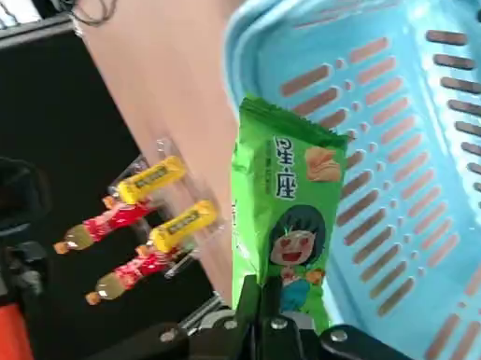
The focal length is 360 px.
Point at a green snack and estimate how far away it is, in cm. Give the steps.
Pixel: (289, 161)
Endpoints: (233, 209), (333, 219)
Apparent size = sqrt((333 - 233)**2 + (219 - 209)**2) = 100 px
Actual size ~ 4.2 cm
Distance = focal length * actual size / apparent size = 360 * 4.2 / 100 = 15.1 cm
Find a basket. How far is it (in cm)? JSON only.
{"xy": [436, 51], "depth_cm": 31.6}
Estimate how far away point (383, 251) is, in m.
0.321
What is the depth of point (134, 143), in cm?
126.8
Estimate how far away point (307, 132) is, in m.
0.150
